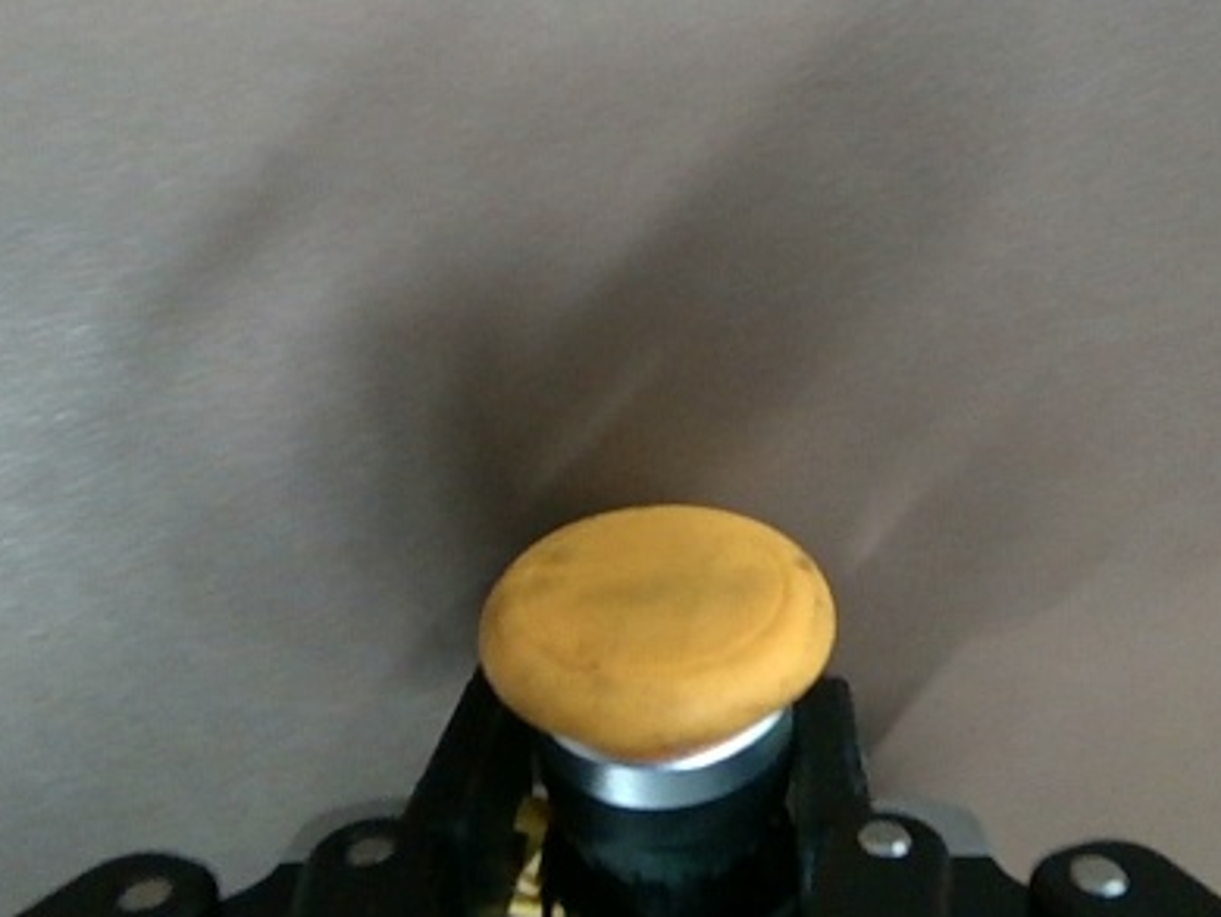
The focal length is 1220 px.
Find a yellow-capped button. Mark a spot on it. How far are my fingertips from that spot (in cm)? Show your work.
Where the fingertips would meet: at (656, 740), depth ≈ 16.4 cm
Yellow-capped button: at (649, 630), depth ≈ 12.8 cm
Forward = object depth - fingertip depth = 12.8 - 16.4 = -3.6 cm
Right of the fingertips ≈ 0.2 cm
Down from the fingertips ≈ -2.5 cm
Distance = sqrt(forward^2 + right^2 + down^2) = sqrt((-3.6)^2 + 0.2^2 + (-2.5)^2) = 4.4 cm
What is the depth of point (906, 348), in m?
0.15
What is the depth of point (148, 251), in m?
0.13
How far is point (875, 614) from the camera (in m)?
0.16
